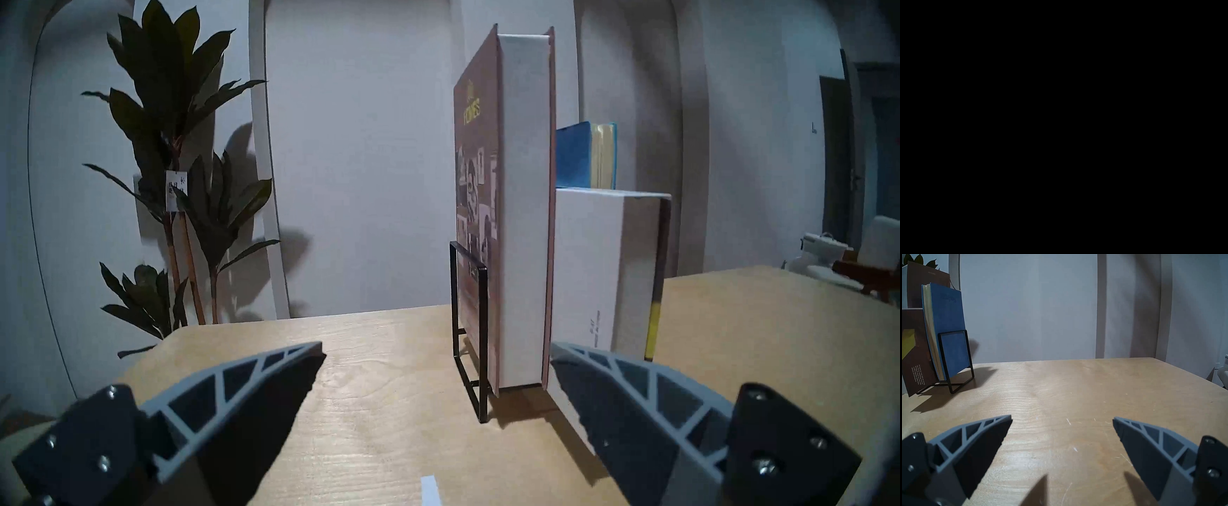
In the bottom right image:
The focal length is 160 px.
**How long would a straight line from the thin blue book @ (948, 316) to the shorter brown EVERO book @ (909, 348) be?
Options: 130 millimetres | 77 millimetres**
130 millimetres

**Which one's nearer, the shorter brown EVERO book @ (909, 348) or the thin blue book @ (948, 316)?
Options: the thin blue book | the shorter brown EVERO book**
the shorter brown EVERO book

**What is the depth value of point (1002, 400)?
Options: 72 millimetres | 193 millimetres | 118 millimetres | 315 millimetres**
315 millimetres

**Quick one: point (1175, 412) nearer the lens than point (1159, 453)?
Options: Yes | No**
No

